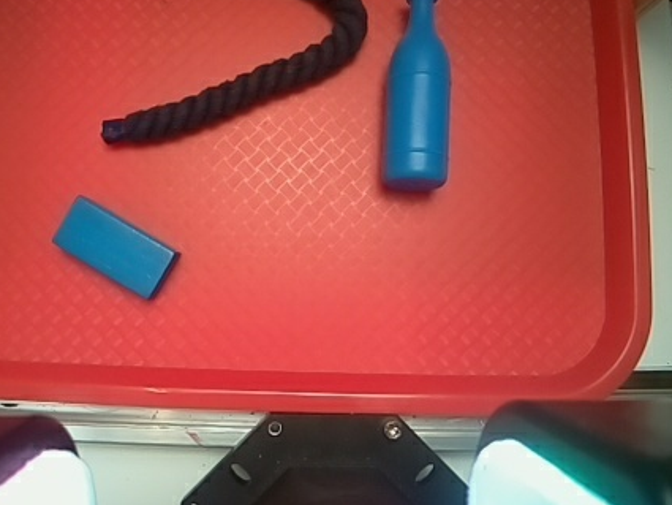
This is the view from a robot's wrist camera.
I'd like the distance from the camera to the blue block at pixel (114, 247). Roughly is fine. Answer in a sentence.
The camera sees the blue block at pixel (114, 247) at a depth of 27 centimetres.
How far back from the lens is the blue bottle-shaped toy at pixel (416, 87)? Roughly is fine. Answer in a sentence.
From the viewpoint of this photo, the blue bottle-shaped toy at pixel (416, 87) is 28 centimetres away.
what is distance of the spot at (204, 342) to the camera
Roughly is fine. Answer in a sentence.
The depth at the spot at (204, 342) is 28 centimetres.
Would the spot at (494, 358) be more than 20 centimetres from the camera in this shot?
Yes.
